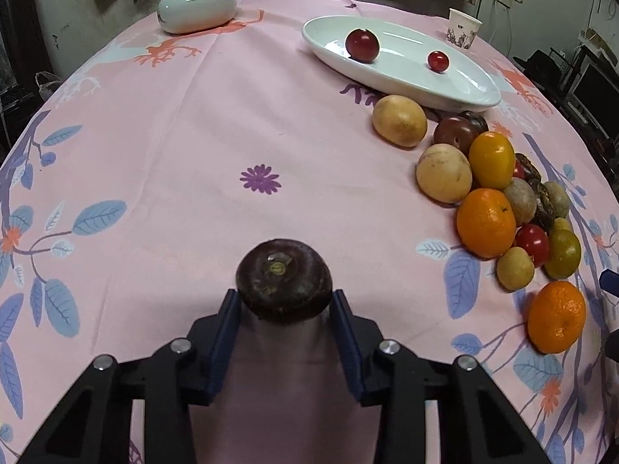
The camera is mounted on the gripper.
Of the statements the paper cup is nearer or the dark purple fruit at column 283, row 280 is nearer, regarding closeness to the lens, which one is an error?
the paper cup is nearer
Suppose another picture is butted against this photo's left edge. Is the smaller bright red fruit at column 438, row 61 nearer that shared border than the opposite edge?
no
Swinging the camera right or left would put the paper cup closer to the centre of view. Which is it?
right
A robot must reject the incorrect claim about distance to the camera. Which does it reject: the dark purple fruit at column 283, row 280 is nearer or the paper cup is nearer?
the paper cup is nearer
